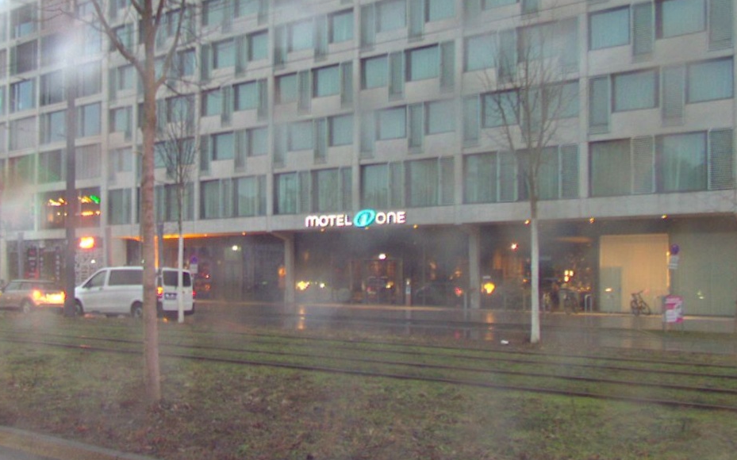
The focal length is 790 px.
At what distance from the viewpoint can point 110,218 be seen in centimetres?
5332

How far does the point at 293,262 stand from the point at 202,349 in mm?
34108

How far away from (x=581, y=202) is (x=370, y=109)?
11.9 metres

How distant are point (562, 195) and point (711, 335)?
10852mm

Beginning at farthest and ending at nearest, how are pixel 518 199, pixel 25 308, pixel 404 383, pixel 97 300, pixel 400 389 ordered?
pixel 518 199 > pixel 25 308 > pixel 97 300 > pixel 404 383 > pixel 400 389

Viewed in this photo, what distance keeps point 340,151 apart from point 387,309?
8.73 meters

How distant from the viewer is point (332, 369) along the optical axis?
35.7 ft

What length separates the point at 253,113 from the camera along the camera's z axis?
47.2 meters

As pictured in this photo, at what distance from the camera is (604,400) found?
861 cm

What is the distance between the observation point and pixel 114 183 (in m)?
52.8

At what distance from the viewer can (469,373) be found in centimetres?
1062

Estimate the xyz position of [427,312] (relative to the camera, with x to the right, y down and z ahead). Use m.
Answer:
(2.79, 4.03, 41.07)

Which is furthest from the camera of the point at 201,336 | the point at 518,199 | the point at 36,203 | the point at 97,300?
the point at 36,203

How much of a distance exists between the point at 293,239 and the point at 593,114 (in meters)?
18.1

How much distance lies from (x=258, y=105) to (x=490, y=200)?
50.2ft

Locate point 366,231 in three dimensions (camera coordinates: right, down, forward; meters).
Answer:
(-0.23, 0.06, 44.53)

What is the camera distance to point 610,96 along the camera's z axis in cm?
3744

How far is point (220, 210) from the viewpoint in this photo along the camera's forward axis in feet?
157

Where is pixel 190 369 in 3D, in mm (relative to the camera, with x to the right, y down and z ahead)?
(-2372, 1836, 10384)

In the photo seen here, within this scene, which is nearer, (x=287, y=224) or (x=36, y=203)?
(x=287, y=224)

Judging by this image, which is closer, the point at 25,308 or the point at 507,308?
the point at 25,308

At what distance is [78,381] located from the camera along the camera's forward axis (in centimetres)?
930

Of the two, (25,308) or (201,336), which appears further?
(25,308)
